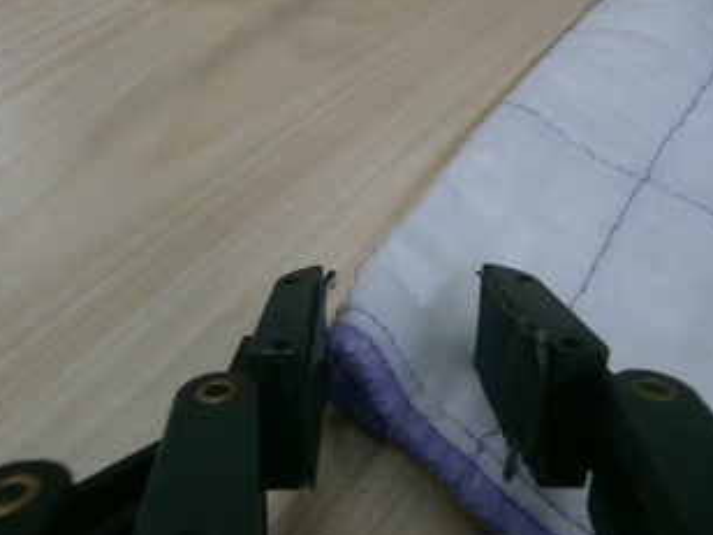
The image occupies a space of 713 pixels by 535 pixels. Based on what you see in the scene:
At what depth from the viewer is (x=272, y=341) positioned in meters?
0.072

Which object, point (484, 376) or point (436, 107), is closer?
point (484, 376)

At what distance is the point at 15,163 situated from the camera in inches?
5.27

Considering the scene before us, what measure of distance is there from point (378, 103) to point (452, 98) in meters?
0.023

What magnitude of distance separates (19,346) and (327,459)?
0.236ft

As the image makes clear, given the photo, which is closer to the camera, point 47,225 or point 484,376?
point 484,376

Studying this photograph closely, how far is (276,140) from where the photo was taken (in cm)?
14.1

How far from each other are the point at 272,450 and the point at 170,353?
0.050 metres

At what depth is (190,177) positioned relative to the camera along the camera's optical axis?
0.440ft

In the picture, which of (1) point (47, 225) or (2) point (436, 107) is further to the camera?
(2) point (436, 107)

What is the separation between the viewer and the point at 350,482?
0.330 ft

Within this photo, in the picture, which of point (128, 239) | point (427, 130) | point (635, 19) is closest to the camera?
point (128, 239)

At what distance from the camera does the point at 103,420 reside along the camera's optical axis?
0.104 meters

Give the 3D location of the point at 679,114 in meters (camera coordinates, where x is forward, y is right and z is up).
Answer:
(0.150, 0.098, 0.046)

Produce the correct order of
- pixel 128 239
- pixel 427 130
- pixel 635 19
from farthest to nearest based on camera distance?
pixel 635 19
pixel 427 130
pixel 128 239

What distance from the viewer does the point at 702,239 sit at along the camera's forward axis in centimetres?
12.3

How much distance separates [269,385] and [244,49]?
0.409 feet

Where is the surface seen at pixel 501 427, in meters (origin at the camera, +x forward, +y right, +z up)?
(0.084, 0.024, -0.027)

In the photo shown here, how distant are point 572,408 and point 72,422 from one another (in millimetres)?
96

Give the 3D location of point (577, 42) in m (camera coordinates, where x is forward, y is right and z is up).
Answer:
(0.163, 0.072, 0.073)

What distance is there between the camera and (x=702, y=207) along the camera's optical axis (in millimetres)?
130

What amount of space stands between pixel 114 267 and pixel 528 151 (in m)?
0.112

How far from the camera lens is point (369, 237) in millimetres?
127
